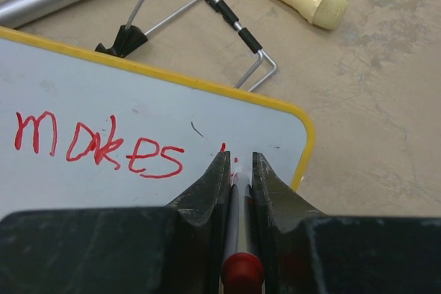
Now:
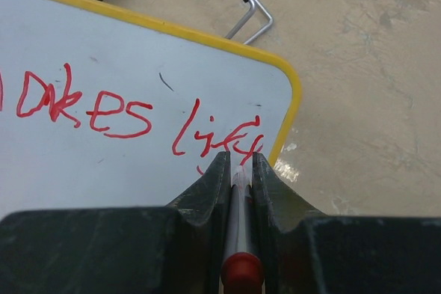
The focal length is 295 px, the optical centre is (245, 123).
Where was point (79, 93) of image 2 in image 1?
[121, 140]
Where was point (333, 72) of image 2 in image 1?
[333, 111]
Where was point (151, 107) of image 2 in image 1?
[183, 150]
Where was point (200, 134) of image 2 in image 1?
hidden
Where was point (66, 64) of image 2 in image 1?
[111, 116]
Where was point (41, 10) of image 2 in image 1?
[95, 74]
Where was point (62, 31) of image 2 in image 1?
[111, 89]
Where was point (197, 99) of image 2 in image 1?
[223, 143]
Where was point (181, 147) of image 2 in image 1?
hidden
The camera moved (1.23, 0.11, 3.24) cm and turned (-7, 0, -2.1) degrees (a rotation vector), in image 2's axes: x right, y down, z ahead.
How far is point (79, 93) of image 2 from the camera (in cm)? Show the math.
Same point in image 1: (121, 140)
Lens distortion: small
Corrected for the turn = (121, 140) rotated by (7, 0, 2.1) degrees = (121, 99)
Parallax in x = 121 − 79 = 42 px
Pixels from centre = 121 − 245 = -124 px
Depth = (focal length × move right − pixels from centre × move ahead) / parallax = (295 × 1.23 − (-124) × 3.24) / 42 = (362.85 − (-401.76)) / 42 = 764.61 / 42 = 18.2 cm
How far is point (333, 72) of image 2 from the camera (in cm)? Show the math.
Same point in image 1: (333, 111)
Lens distortion: small
Corrected for the turn = (333, 111) rotated by (7, 0, 2.1) degrees = (335, 78)
Parallax in y = 78 − 72 = 6 px, too small to triangulate
Estimated depth ≈ 32.8 cm
